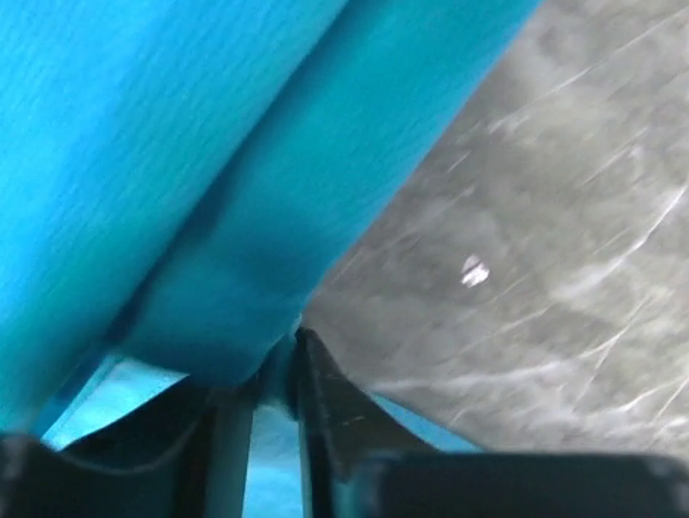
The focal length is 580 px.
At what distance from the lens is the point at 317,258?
0.237 feet

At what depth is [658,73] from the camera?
0.136 m

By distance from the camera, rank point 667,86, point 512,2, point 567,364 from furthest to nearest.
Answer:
point 567,364 > point 667,86 > point 512,2

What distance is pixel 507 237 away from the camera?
14.6 cm

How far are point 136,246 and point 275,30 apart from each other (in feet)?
0.087

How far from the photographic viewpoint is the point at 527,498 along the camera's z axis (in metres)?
0.032

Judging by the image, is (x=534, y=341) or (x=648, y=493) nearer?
(x=648, y=493)

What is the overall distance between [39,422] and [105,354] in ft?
0.042

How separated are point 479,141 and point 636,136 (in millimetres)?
36

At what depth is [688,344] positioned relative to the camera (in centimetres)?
15.7

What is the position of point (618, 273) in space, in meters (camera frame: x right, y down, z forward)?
(0.068, 0.004, 0.150)

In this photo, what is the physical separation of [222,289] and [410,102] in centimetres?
3.1

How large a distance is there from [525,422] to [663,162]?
7.5cm

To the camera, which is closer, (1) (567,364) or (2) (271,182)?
(2) (271,182)

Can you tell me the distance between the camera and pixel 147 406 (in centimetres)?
9.0

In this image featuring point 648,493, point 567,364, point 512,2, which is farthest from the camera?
point 567,364

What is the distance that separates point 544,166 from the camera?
14.1cm

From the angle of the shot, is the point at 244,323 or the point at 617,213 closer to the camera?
the point at 244,323

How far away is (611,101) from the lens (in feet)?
0.451

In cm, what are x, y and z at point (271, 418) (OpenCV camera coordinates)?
(-1.9, 4.2, 14.9)

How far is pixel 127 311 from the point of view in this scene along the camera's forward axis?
0.226ft

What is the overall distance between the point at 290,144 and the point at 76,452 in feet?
0.148

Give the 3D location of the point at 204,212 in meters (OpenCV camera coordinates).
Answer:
(-0.016, -0.005, 0.064)
